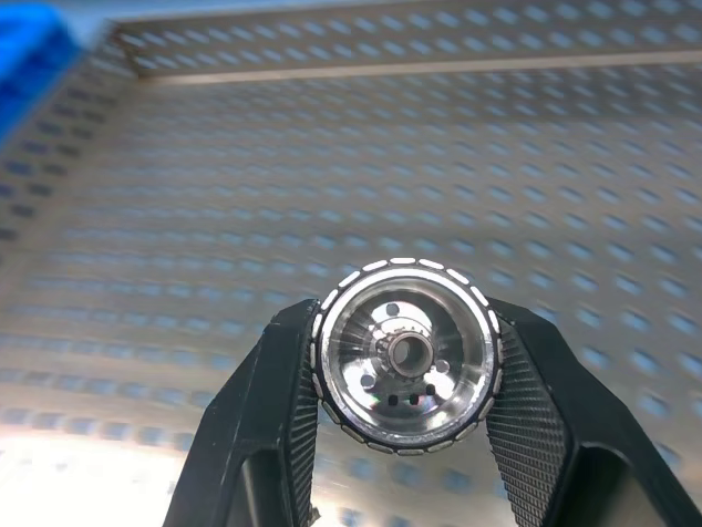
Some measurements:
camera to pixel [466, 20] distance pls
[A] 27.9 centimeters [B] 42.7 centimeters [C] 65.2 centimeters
[A]
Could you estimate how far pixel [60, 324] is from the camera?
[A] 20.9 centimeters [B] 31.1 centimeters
[A]
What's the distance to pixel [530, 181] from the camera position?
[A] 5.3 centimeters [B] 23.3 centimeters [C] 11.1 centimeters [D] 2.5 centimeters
[B]
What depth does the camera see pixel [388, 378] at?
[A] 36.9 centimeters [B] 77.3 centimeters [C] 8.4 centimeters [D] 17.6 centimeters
[C]
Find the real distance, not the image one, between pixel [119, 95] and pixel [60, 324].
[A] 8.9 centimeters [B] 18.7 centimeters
[B]
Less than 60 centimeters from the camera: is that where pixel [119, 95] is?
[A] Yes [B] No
[A]
